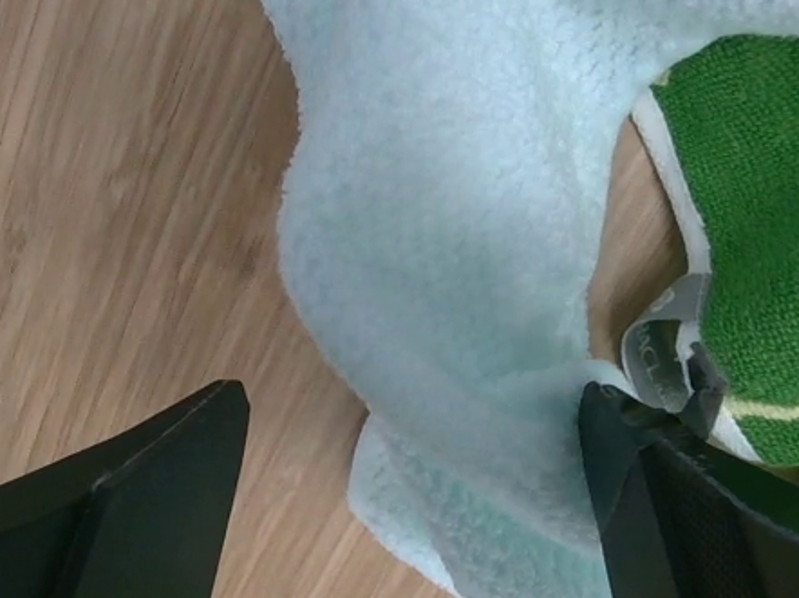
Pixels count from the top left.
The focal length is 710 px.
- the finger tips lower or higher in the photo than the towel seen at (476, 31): lower
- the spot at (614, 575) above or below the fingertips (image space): below
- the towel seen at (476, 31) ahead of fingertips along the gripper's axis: 3.9 centimeters
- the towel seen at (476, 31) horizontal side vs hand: right
